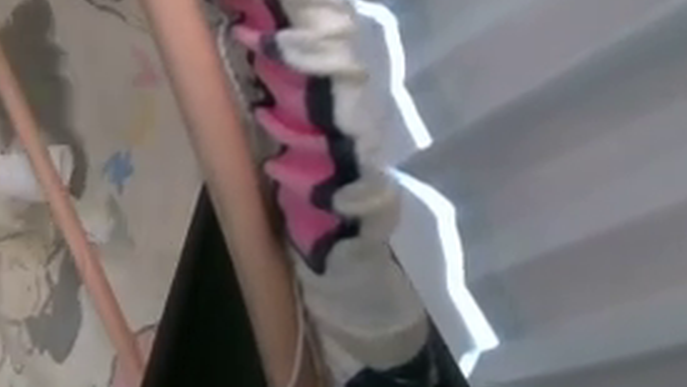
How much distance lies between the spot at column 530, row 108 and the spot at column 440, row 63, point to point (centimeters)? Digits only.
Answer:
21
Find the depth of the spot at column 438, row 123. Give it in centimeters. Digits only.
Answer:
149
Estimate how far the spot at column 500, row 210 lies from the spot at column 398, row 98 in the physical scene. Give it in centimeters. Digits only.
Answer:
30
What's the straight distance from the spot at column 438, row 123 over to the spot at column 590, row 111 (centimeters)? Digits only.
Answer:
30
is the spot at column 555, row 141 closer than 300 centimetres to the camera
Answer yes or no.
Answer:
Yes.
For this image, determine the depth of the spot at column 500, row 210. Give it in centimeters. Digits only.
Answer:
138
